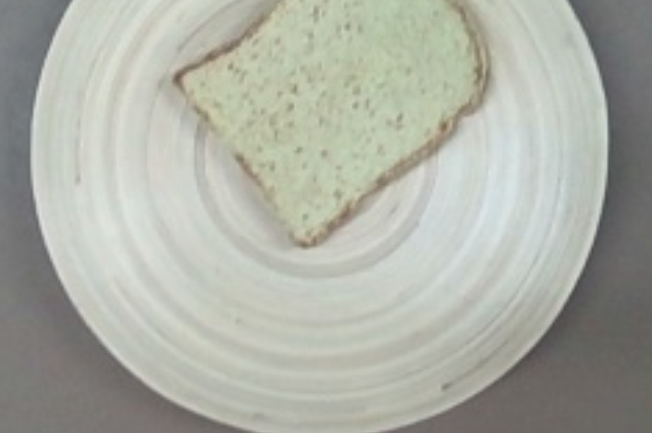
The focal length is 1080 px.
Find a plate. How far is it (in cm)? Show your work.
Position in the image: (375, 328)
Endpoints: (31, 149), (606, 149)
Span in pixels = 606 - 31 = 575 px
True span ≈ 30.4 cm
Distance from the camera = focal length × true span / span in pixels = 1080 × 30.4 / 575 = 57.1 cm
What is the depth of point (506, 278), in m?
0.584
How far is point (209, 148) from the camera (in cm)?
58.9
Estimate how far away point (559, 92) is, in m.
0.560
